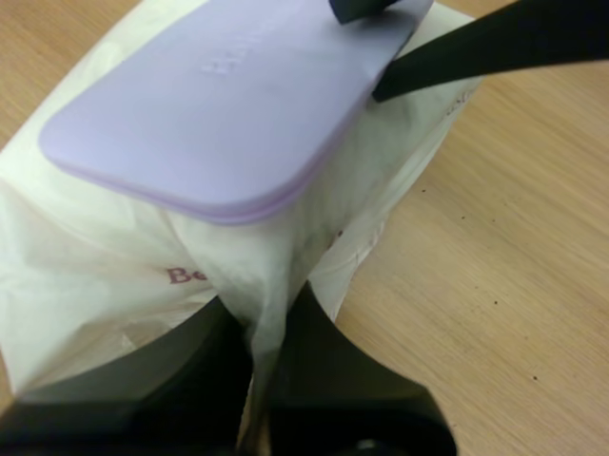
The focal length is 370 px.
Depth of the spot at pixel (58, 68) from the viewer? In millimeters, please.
Roughly 172 millimeters.
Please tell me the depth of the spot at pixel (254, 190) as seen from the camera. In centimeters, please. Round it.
Maybe 7 centimeters.
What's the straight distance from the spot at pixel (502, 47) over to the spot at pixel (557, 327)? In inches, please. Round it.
It's about 6 inches.
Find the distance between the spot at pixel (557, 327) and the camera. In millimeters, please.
Around 167 millimeters.
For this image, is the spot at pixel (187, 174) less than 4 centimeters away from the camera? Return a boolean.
False
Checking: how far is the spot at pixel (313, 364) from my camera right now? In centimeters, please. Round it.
Looks like 7 centimeters.
